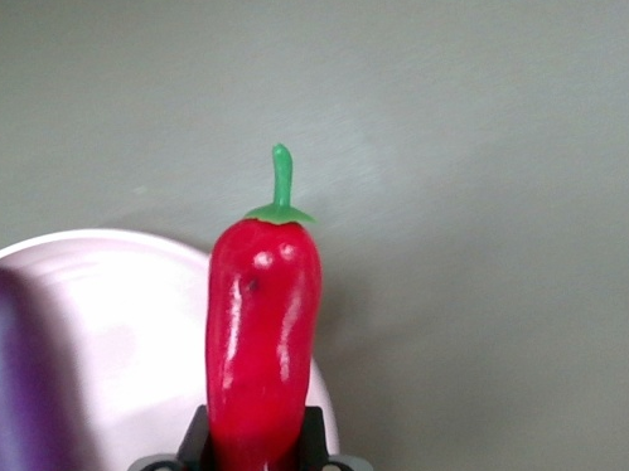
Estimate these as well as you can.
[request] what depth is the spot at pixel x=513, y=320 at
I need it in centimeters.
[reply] Its depth is about 22.5 centimeters.
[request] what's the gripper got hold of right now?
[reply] a shiny red pepper with a green stem
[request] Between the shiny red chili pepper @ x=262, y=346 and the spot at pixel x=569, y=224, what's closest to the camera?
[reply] The shiny red chili pepper @ x=262, y=346, I think.
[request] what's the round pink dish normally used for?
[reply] holding or serving food
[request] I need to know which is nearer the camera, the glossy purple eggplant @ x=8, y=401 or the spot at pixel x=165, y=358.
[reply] The glossy purple eggplant @ x=8, y=401 is nearer the lens.
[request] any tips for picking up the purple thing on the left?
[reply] grip it gently but firmly around its body, since it looks smooth and could slip.
